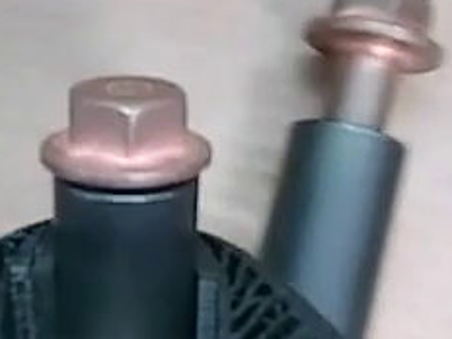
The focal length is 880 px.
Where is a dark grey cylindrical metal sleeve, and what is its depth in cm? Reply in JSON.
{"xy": [328, 225], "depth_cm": 13.1}
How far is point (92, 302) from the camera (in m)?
0.12
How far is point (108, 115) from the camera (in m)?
0.11
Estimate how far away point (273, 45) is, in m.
0.15
